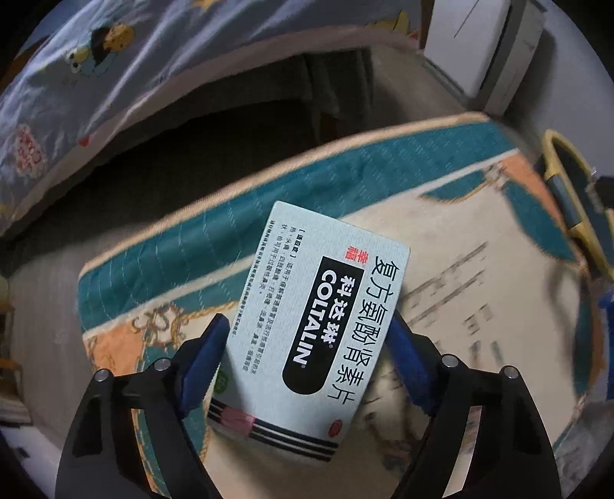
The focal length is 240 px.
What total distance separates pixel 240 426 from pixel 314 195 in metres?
0.151

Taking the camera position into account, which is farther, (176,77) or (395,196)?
(176,77)

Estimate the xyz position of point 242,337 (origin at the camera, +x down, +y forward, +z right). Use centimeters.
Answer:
(3.8, 9.9, -2.9)

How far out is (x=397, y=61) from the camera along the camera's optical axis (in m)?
0.693

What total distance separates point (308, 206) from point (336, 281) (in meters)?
0.076

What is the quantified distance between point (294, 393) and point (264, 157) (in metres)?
0.479

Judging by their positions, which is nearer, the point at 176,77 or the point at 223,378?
the point at 223,378

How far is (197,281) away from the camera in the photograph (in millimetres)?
147

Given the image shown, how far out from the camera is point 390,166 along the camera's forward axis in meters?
0.176

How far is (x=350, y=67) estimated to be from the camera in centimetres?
28.9

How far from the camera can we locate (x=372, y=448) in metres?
0.101

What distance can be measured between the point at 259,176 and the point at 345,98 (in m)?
0.292

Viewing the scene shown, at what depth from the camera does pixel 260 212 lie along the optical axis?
0.158 metres

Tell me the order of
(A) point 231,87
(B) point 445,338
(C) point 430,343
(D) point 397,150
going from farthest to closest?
(A) point 231,87
(D) point 397,150
(B) point 445,338
(C) point 430,343

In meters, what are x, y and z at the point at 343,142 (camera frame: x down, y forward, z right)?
(-0.094, 0.183, 0.030)

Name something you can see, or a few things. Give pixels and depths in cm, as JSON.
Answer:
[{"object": "patterned mat", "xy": [480, 299], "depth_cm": 13.7}, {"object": "pale green Coltalin medicine box", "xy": [311, 319], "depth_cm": 10.0}]

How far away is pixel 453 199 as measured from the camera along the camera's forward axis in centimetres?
16.6

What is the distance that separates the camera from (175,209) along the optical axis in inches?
17.29
